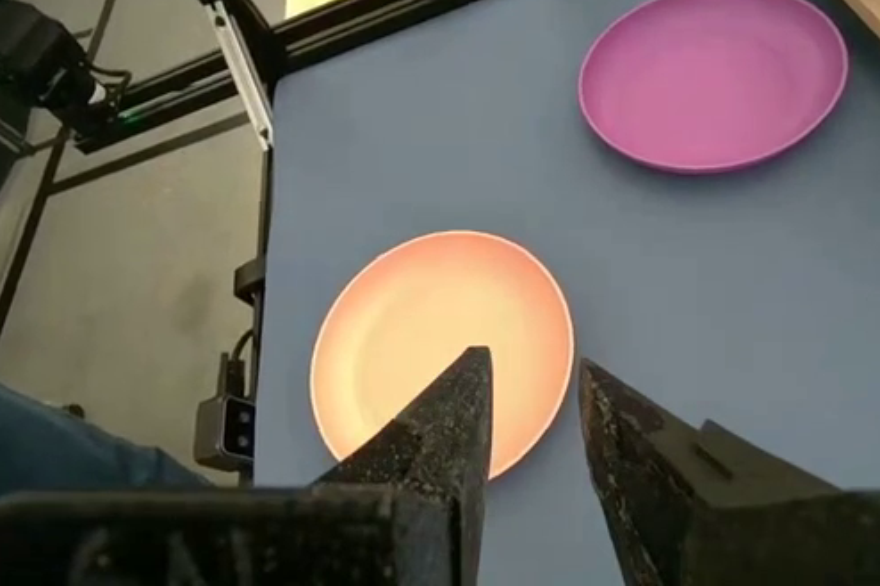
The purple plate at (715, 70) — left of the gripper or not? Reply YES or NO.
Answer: NO
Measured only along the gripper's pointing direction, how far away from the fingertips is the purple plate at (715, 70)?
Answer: 39.6 cm
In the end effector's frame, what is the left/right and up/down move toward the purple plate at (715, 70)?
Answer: right by 18.5 cm, then up by 4.4 cm
